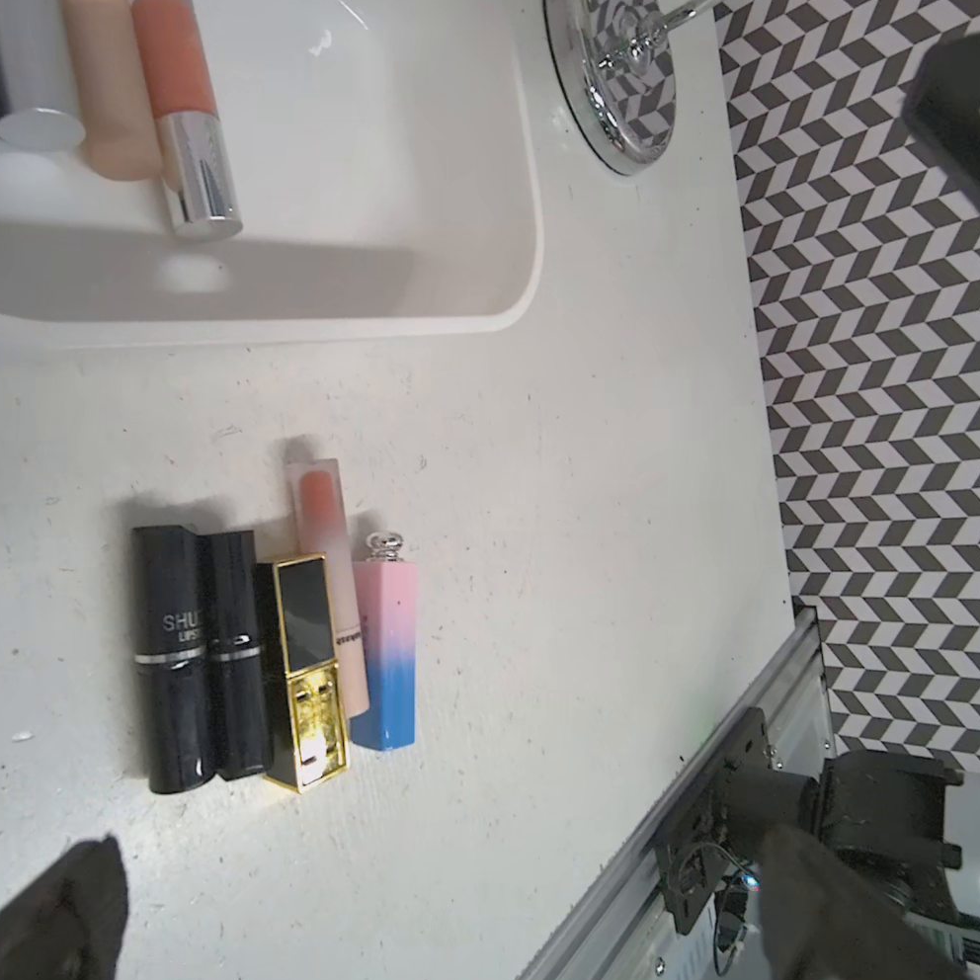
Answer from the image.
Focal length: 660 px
1. If this image were projected onto a see-through screen, is the lipstick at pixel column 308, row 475 on the right or left for viewers behind the screen?
right
2. If the lipstick were pushed to the left in the image, would it end up nearer the photo's centre?
no
